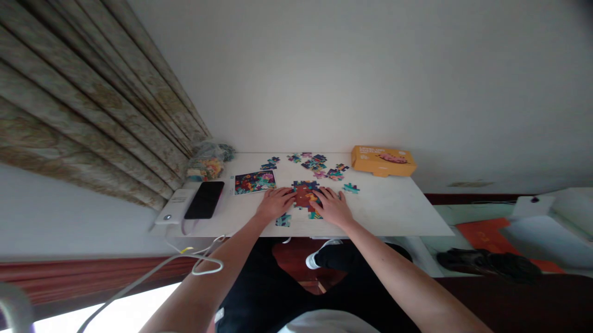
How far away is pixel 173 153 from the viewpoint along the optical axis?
482 millimetres

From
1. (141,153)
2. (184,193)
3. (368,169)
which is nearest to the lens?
(141,153)

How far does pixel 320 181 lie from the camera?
1.865 feet

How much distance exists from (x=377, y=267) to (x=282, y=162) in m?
0.51

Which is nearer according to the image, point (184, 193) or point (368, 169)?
point (184, 193)

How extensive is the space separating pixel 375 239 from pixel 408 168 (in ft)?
1.35

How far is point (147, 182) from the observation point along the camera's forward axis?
39.3 cm

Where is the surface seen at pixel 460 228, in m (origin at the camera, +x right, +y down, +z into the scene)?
(0.808, 0.394, 0.699)

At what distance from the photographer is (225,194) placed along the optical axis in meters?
0.53

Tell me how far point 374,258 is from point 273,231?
0.856 feet

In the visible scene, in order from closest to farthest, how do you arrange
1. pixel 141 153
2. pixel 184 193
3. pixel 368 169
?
pixel 141 153 → pixel 184 193 → pixel 368 169

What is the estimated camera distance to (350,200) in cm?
50.3

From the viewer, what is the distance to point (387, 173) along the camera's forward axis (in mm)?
582

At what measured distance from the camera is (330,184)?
556mm

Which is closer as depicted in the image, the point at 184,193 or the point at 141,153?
the point at 141,153

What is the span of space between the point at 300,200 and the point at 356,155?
337 millimetres

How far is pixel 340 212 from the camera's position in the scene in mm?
421

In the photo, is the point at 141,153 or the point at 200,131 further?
the point at 200,131

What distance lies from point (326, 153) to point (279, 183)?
299mm

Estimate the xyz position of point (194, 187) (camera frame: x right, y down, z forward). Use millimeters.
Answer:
(-356, 96, 518)

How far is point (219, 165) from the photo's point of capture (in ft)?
1.88

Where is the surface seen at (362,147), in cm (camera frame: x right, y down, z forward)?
(30.3, -11.6, 64.0)

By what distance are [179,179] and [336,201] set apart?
0.57m
